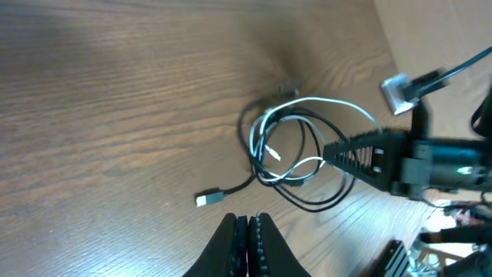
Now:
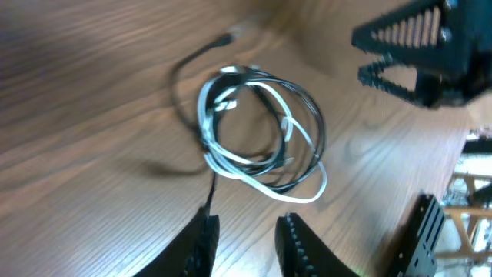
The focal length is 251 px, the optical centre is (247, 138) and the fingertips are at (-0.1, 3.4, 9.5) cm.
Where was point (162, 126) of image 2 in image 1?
[228, 137]
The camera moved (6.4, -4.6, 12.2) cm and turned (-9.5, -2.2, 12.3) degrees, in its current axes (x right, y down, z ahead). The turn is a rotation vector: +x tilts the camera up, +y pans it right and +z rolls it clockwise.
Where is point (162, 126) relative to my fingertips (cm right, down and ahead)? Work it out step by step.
Same point in image 1: (228, 137)
Lens distortion: small
With the camera's turn undone = (228, 137) rotated by (9.5, 2.2, -12.3) degrees = (233, 98)
Parallax in x = 233 − 162 = 71 px
Pixels from centre = 233 − 247 = -14 px
Depth = (focal length × move right − pixels from centre × move ahead) / parallax = (251 × 6.4 − (-14) × 12.2) / 71 = (1606.4 − (-170.8)) / 71 = 1777.2 / 71 = 25.0 cm
Right of the camera = (x − centre x) × depth / focal length = (162 − 247) × 25.0 / 251 = -8.5 cm
Down from the camera = (y − centre y) × depth / focal length = (126 − 138) × 25.0 / 251 = -1.2 cm
Offset = (right, down, depth) − fingertips = (-8.5, -1.2, 25.0) − (-0.1, 3.4, 9.5) = (-8.4, -4.6, 15.5) cm
Would the fingertips close on that exact spot? no
